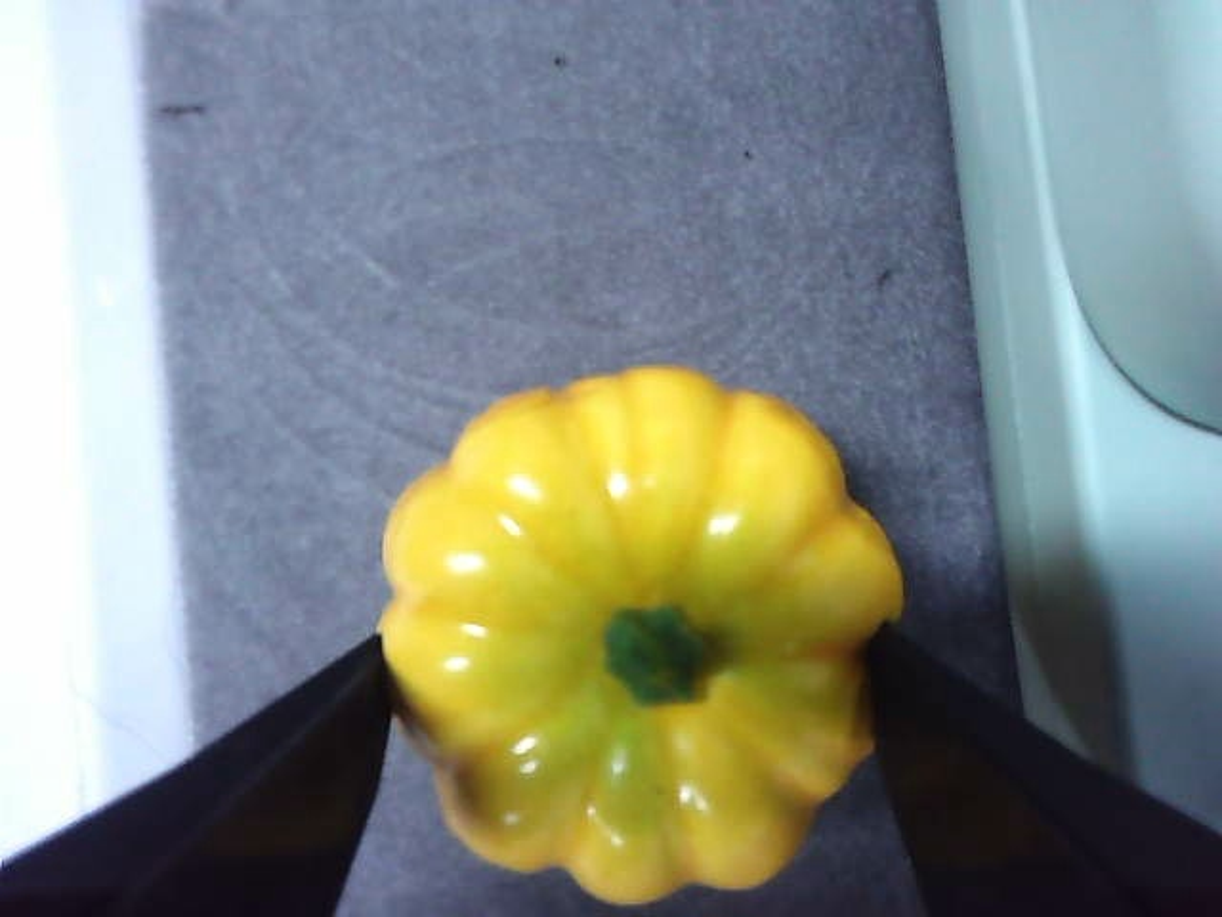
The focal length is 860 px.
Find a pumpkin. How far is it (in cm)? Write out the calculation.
Position in the image: (638, 619)
Edge pixels: (391, 668), (902, 598)
Size in pixels = √((902 - 391)² + (668 - 598)²) = 516 px
Actual size ≈ 6.9 cm
Distance = focal length × actual size / size in pixels = 860 × 6.9 / 516 = 11.5 cm
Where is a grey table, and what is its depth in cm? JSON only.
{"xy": [573, 228], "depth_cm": 16.3}
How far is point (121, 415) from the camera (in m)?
0.161
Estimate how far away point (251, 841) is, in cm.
8.6
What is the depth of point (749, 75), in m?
0.166
